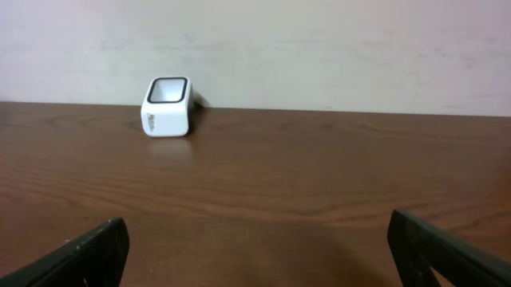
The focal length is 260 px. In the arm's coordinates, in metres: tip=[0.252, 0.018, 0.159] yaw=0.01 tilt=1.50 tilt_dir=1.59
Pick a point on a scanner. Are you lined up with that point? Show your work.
Scanner: pixel (167, 107)
Spot straight below the gripper: below the image
Gap right in the image ≈ -0.162 m
Gap up in the image ≈ 0.374 m
Image right, in the arm's axes = (cos(yaw), sin(yaw)) = (cos(0.01), sin(0.01)) = (1.000, 0.010)
Image up, in the arm's axes = (-sin(yaw), cos(yaw)) = (-0.010, 1.000)
Move = gap right × image right + gap up × image up = -0.162 × (1.000, 0.010) + 0.374 × (-0.010, 1.000) = (-0.166, 0.372) m
Target = tip + move = (0.252, 0.018) + (-0.166, 0.372) = (0.086, 0.390) m
Length of the move = √((-0.166)² + 0.372²) = 0.407 m
Lined up (within 0.02 m)? 0.407 ≥ 0.02, so no
